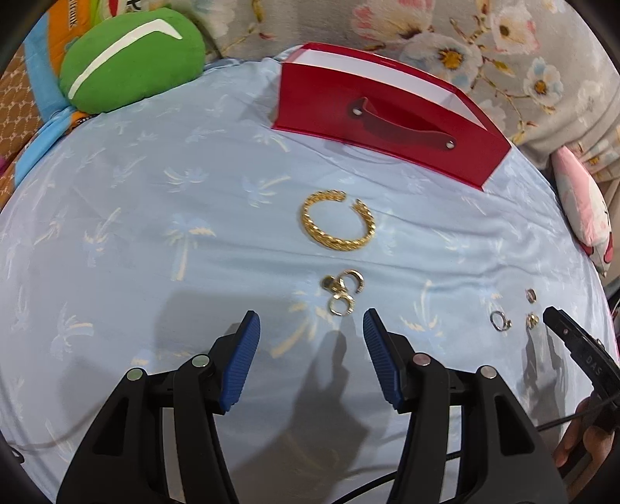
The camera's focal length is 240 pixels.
Prompt: Give the depth of point 278,81 relative to the camera. Give it in centimeters. A rough figure will do.
Response: approximately 37 centimeters

Prompt: Give the depth of point 340,292 relative to the camera. Give it in centimeters. A rough figure will do.
Response: approximately 15 centimeters

Prompt: Give the depth of point 274,177 relative to the camera. Give it in centimeters. A rough figure will do.
Response: approximately 21 centimeters

Prompt: Give the depth of point 375,113 relative to the camera. Give it in centimeters. A rough figure will do.
Response: approximately 24 centimeters

Prompt: Give the depth of point 329,180 relative to the camera. Give it in centimeters. A rough figure will do.
Response: approximately 22 centimeters

Prompt: Give the depth of point 437,75 relative to the camera. Give it in centimeters. A rough figure will do.
Response: approximately 42 centimeters

Prompt: depth from camera for point 280,87
Give it in centimeters. A rough figure will do.
Response: approximately 23 centimeters

